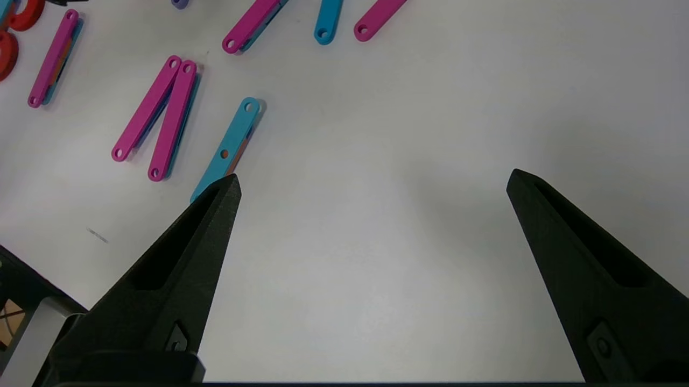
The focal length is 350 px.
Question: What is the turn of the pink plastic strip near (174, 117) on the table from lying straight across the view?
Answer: 73°.

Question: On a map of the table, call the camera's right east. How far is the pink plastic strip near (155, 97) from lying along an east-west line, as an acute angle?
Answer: 53°.

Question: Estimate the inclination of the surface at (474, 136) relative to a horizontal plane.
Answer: 0°.

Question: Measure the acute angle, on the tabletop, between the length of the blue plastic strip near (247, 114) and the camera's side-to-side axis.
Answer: 60°.

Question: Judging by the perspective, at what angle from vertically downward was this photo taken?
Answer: 19°.

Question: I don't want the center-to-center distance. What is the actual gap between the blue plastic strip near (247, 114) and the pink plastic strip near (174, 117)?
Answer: 4.4 centimetres.

